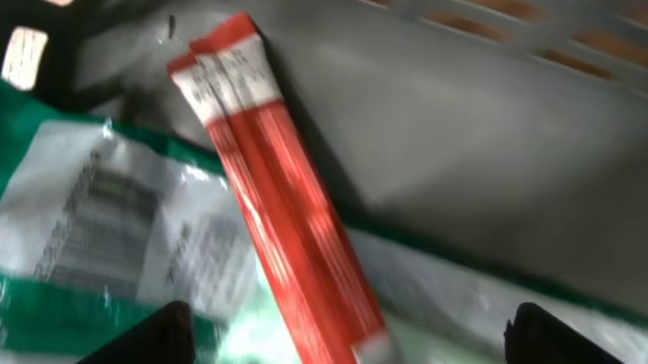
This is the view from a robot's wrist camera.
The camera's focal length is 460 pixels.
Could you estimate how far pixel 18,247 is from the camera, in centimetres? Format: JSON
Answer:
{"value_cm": 13.7}
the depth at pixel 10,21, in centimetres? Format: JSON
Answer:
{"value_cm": 13.5}
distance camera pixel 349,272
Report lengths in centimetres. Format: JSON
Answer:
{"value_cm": 15.0}
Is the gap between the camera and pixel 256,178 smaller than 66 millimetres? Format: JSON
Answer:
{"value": false}
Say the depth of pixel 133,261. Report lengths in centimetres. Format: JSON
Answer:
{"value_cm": 15.7}
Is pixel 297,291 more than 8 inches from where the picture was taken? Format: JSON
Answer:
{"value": false}
